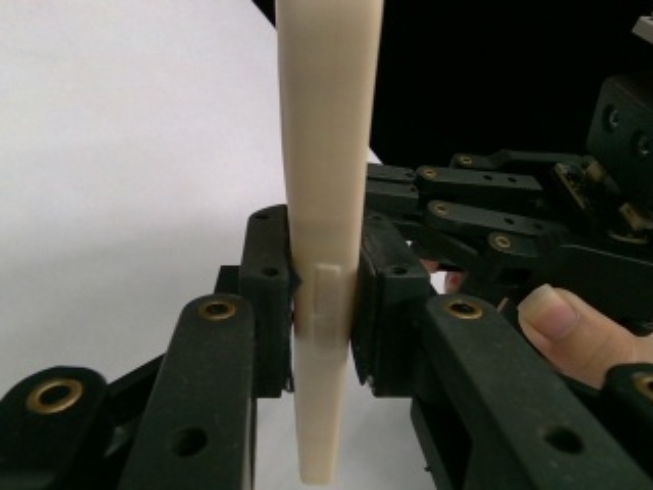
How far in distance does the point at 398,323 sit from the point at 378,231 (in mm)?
27

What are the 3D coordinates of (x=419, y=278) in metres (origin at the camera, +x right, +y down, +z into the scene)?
(0.017, 0.006, 0.084)

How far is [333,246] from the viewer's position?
84 millimetres

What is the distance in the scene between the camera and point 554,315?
6.35 inches

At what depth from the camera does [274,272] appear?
0.09 metres

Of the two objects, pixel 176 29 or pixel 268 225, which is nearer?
pixel 268 225

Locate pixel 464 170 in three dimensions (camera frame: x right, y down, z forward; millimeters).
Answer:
(60, -33, 201)

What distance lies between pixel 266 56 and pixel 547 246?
39.2 cm

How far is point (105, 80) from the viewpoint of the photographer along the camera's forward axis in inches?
11.14

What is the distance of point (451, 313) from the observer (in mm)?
77

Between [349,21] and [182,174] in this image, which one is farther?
[182,174]

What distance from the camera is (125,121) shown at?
27.5cm

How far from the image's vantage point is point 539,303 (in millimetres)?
164

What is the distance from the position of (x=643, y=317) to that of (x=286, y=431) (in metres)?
0.17

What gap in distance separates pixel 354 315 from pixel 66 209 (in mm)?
185

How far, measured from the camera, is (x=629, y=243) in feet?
0.55

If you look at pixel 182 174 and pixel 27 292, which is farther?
pixel 182 174

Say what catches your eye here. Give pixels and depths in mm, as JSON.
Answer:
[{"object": "phone case", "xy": [327, 154], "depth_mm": 75}]
